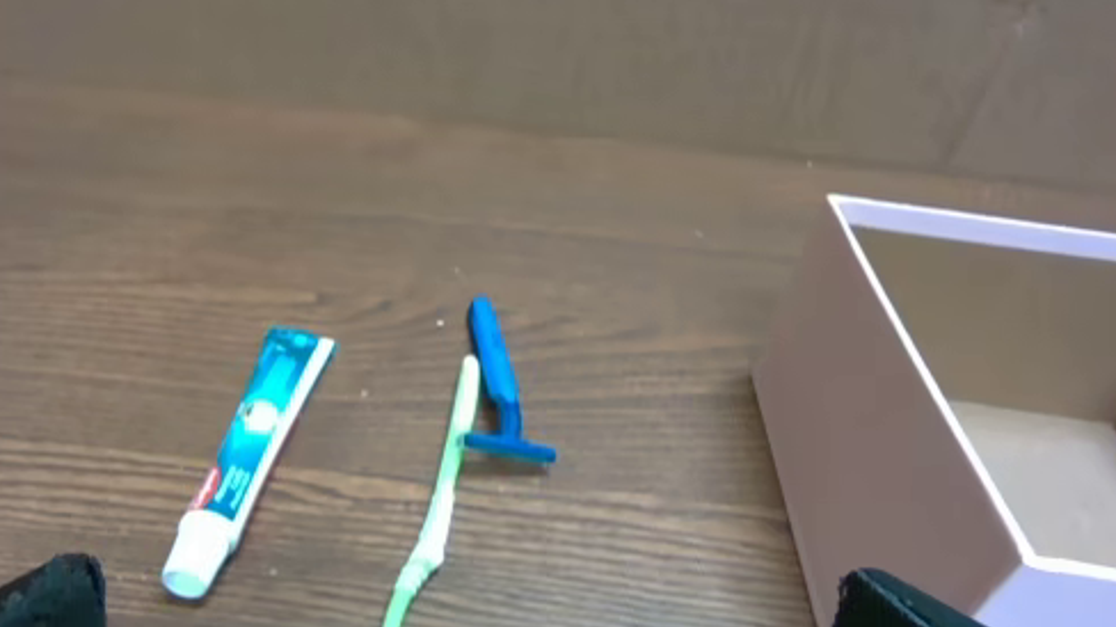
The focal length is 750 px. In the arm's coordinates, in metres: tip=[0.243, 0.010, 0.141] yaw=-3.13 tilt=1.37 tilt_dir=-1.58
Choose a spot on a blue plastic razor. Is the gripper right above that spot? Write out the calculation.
Blue plastic razor: pixel (506, 442)
Spot straight below the gripper: below the picture
Gap right in the picture ~ 0.028 m
Gap up in the picture ~ 0.167 m
Picture right, in the arm's axes = (cos(yaw), sin(yaw)) = (cos(-3.13), sin(-3.13)) = (-1.000, -0.012)
Picture up, in the arm's axes = (-sin(yaw), cos(yaw)) = (0.012, -1.000)
Move = gap right * picture right + gap up * picture up = 0.028 * (-1.000, -0.012) + 0.167 * (0.012, -1.000) = (-0.026, -0.167) m
Target = tip + move = (0.243, 0.010) + (-0.026, -0.167) = (0.217, -0.157) m
Distance to move = sqrt((-0.026)**2 + (-0.167)**2) = 0.169 m
Lined up (within 0.02 m)? 0.169 >= 0.02, so no
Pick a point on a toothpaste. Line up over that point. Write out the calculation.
Toothpaste: pixel (293, 353)
Spot straight below the gripper: below the picture
Gap right in the picture ~ -0.070 m
Gap up in the picture ~ 0.212 m
Picture right, in the arm's axes = (cos(yaw), sin(yaw)) = (cos(-3.13), sin(-3.13)) = (-1.000, -0.012)
Picture up, in the arm's axes = (-sin(yaw), cos(yaw)) = (0.012, -1.000)
Move = gap right * picture right + gap up * picture up = -0.070 * (-1.000, -0.012) + 0.212 * (0.012, -1.000) = (0.073, -0.211) m
Target = tip + move = (0.243, 0.010) + (0.073, -0.211) = (0.316, -0.201) m
Distance to move = sqrt(0.073**2 + (-0.211)**2) = 0.223 m
Lined up to begin with (within 0.02 m)? 0.223 >= 0.02, so no
